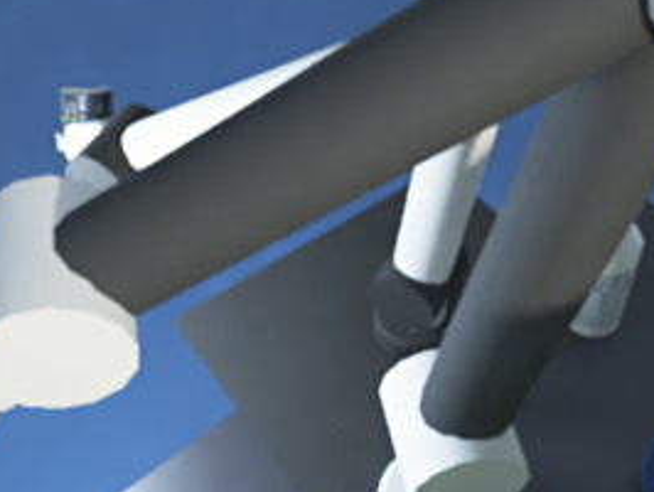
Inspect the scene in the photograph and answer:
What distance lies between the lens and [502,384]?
2.330 feet

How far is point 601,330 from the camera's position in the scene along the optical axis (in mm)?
1088

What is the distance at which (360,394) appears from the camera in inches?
41.86

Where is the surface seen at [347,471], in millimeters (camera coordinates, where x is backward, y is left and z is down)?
(-999, -22, 248)

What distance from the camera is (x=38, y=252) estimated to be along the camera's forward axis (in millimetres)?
554

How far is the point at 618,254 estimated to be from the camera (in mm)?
994

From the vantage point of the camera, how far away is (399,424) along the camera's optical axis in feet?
2.670

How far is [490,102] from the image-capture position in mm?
494

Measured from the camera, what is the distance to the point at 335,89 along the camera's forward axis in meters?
0.503

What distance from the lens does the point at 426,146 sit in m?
0.510

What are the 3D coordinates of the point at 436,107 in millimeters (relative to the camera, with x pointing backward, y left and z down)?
(-493, -56, -72)
